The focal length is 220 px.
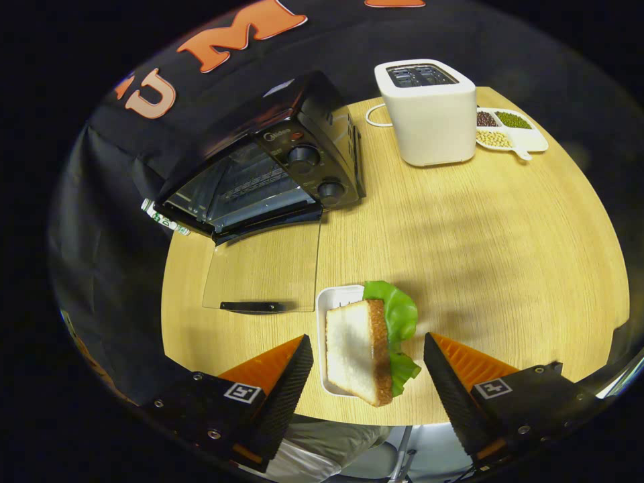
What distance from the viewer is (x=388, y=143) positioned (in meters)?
0.371

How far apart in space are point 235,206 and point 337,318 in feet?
1.122

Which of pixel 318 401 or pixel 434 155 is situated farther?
pixel 434 155

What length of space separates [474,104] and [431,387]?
405 mm

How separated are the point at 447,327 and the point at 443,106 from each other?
30.0 centimetres

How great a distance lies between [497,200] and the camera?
0.754 feet

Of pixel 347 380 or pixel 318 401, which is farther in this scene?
pixel 318 401

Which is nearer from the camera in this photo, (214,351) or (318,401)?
(318,401)

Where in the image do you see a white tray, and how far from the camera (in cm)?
(335, 300), 26.6 cm

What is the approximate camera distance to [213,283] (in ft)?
1.421

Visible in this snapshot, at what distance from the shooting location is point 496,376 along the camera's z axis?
5.8cm

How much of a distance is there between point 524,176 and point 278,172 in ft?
1.450

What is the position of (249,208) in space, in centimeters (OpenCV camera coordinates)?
(-13.3, -6.8, 38.0)

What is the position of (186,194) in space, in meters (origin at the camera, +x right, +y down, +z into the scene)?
(-0.274, -0.107, 0.368)

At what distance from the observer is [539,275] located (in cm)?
16.4

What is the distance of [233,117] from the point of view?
30.0 cm

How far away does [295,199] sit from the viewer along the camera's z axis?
34.6cm

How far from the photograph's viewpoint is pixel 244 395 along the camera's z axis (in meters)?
0.064
